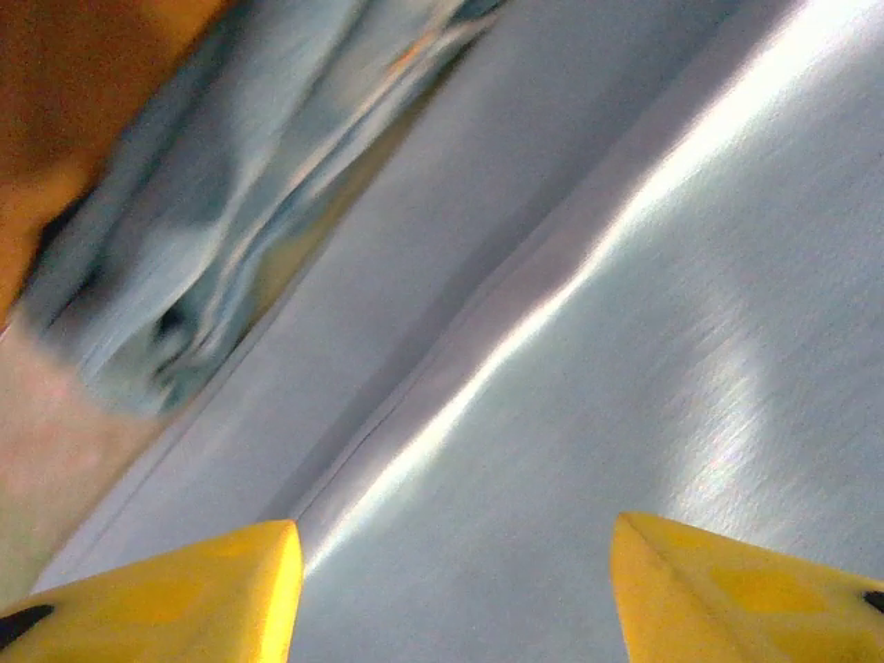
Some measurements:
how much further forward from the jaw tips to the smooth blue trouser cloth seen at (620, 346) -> about 0.056m
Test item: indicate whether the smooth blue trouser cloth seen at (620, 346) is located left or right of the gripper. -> right
